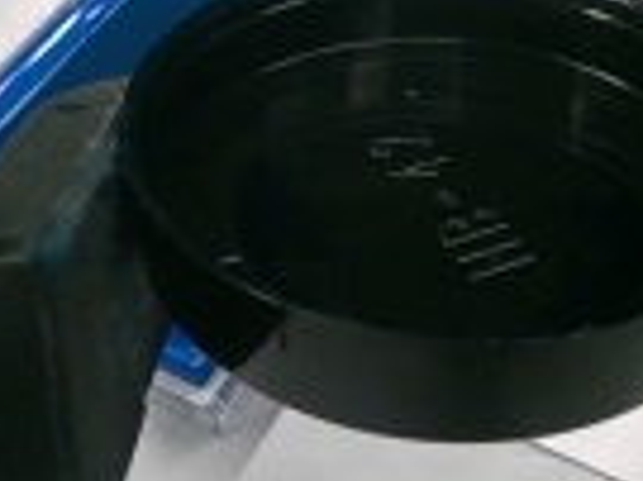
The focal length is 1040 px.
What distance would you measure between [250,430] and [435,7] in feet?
0.329

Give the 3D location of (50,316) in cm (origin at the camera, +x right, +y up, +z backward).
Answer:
(-1.8, -0.5, -7.0)

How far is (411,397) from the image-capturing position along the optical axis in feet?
0.236

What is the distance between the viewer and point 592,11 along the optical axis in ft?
0.338

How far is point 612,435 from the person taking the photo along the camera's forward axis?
17.3cm

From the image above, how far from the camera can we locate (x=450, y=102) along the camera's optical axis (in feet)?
0.347

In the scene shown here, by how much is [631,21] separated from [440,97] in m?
0.021

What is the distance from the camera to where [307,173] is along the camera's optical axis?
102 mm

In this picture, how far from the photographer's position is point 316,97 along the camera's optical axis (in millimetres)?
107

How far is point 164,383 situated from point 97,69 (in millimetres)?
80

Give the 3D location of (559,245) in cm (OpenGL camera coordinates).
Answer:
(2.1, 0.0, -9.2)

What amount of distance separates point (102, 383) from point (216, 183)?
0.026m

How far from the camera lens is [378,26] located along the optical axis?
0.352 ft

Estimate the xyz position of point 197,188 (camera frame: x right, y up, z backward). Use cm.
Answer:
(-1.1, 0.5, -9.8)

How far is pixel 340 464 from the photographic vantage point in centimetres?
17.8

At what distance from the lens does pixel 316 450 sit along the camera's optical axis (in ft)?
0.591

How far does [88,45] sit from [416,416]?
175mm
